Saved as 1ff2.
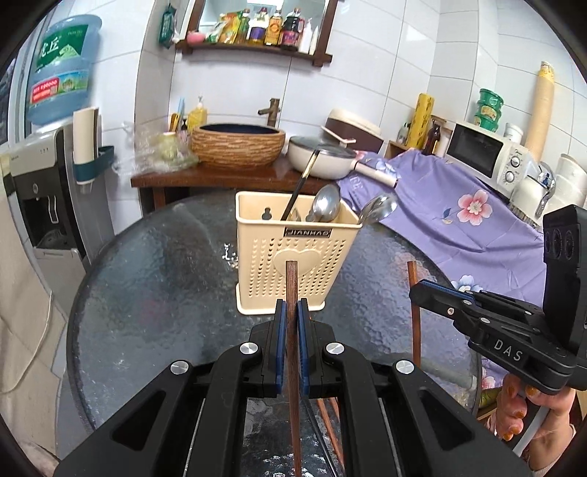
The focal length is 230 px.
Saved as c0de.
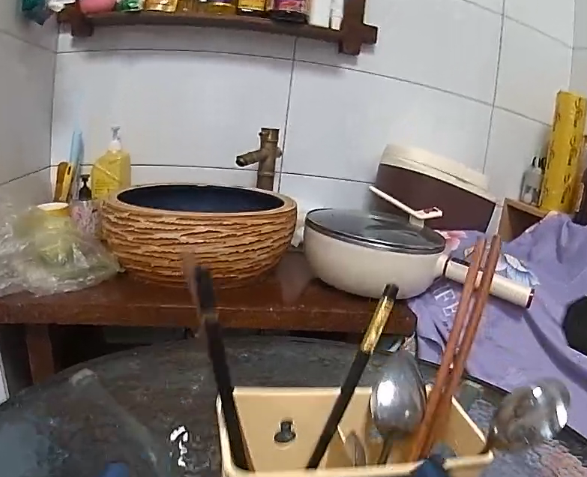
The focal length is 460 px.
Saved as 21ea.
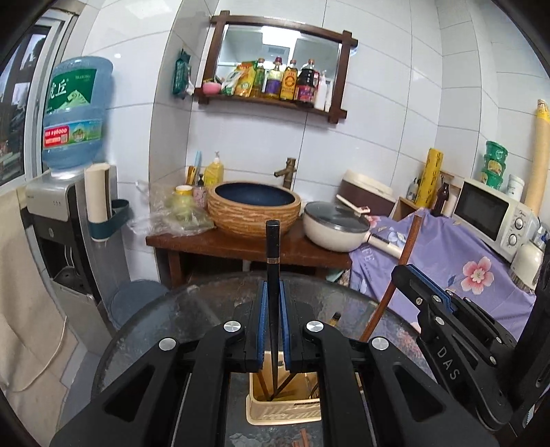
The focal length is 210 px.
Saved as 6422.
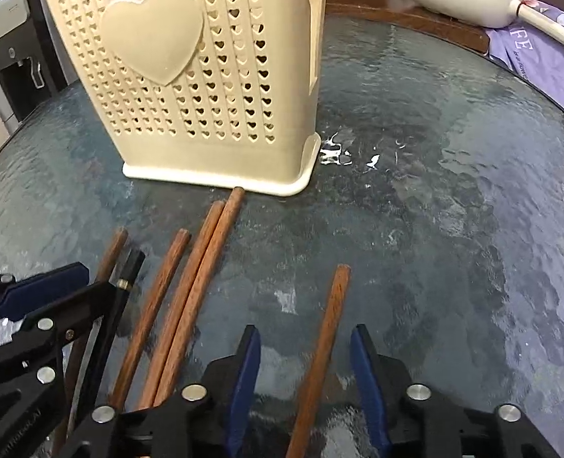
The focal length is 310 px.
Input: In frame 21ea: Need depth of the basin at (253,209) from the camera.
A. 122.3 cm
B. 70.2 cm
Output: B. 70.2 cm
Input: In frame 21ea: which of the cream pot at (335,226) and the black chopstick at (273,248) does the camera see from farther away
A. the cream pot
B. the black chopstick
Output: A. the cream pot
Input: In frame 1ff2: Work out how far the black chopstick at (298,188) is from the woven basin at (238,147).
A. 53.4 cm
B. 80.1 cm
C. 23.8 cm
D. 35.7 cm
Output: A. 53.4 cm
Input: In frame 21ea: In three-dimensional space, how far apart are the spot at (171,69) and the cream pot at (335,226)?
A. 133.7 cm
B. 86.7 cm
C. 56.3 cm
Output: B. 86.7 cm
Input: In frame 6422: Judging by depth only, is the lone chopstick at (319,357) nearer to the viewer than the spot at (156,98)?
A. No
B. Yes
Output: B. Yes
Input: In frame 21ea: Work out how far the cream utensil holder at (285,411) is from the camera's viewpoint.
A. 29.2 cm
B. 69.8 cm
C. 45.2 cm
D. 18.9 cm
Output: D. 18.9 cm
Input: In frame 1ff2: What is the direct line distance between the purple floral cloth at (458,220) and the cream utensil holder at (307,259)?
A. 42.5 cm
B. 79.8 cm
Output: B. 79.8 cm
